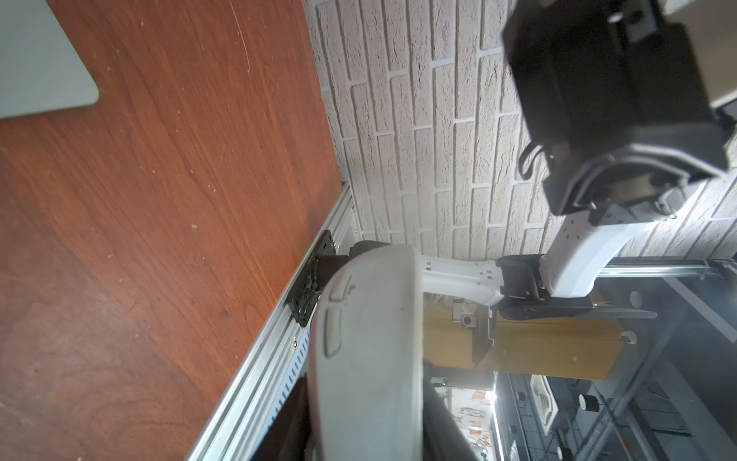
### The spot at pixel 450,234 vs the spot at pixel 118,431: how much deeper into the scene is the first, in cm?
55.4 cm

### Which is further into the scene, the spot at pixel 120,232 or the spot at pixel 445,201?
the spot at pixel 445,201

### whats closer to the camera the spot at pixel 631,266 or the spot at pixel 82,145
the spot at pixel 82,145

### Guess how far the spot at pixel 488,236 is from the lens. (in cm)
72.4 cm

